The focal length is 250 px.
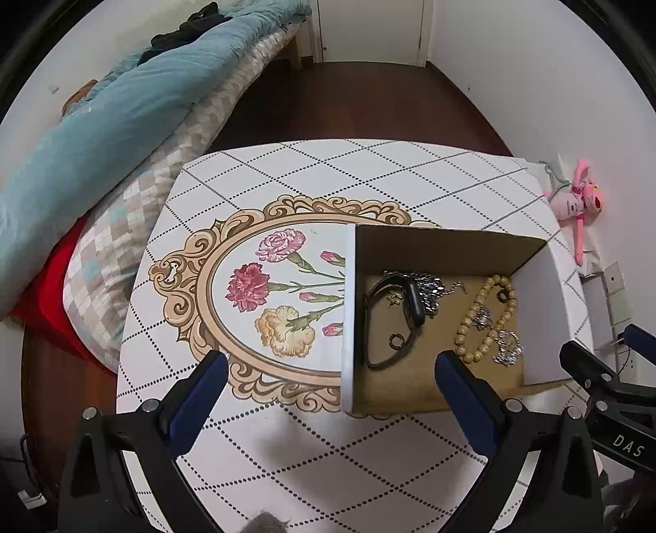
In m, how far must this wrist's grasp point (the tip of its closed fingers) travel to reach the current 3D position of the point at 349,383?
0.024

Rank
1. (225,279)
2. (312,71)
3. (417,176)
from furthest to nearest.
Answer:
1. (312,71)
2. (417,176)
3. (225,279)

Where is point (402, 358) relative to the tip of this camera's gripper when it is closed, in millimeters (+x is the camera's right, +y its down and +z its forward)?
(59, 31, 64)

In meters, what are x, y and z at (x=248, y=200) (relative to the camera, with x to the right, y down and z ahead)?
(-0.096, -0.091, 0.274)

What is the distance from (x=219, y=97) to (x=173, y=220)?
1.312 feet

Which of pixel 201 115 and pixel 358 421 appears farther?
pixel 201 115

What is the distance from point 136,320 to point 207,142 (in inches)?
14.80

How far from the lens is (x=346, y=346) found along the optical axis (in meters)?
0.133

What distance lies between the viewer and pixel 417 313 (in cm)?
17.6

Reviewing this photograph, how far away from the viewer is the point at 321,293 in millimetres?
223

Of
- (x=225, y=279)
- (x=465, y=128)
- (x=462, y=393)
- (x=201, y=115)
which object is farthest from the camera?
(x=465, y=128)

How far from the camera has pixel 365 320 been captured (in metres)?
0.209

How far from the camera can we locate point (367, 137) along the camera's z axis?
99.2cm

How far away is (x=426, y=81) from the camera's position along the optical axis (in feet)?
4.321

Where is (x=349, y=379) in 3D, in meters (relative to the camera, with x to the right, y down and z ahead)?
(0.010, 0.053, 0.125)

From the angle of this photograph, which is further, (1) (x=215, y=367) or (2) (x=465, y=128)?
(2) (x=465, y=128)

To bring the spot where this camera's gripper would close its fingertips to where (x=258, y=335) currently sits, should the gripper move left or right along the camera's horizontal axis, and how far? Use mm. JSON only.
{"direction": "left", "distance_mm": 62}

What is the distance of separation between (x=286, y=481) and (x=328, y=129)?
1.224 meters

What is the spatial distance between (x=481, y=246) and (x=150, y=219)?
41.8cm

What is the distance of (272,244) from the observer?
247mm

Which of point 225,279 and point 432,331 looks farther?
point 225,279

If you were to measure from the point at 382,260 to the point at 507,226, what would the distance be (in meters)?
0.184

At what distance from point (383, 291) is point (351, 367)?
0.340 ft

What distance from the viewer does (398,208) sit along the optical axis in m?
0.258

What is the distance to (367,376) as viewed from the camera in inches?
7.46

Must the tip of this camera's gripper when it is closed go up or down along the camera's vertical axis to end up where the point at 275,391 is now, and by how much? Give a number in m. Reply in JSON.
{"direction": "down", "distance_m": 0.058}

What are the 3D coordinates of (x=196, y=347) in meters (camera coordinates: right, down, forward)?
(-0.125, 0.064, 0.206)
